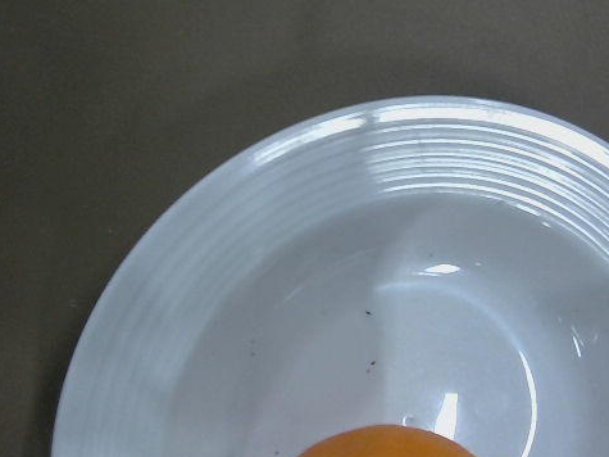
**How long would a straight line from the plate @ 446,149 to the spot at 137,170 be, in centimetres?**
9.8

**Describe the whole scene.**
A shiny pale plate or shallow dish with ringed ridges around its rim sits on a dark brownish-grey surface. A rounded orange object is partly in view at the bottom edge, and a few small dark specks are scattered on the dish. Bright light reflects off the rim and the middle.

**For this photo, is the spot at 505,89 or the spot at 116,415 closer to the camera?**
spot at 116,415

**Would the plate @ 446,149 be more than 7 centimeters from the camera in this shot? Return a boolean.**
true

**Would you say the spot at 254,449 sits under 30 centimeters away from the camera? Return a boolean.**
true

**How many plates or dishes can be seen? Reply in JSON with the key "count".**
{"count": 1}

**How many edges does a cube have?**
A cube has 12 edges.

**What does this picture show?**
It shows a close view of a glossy pale dish on a dark surface, with part of a rounded orange object at the bottom.

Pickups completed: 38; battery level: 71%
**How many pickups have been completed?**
38 pickups have been completed.

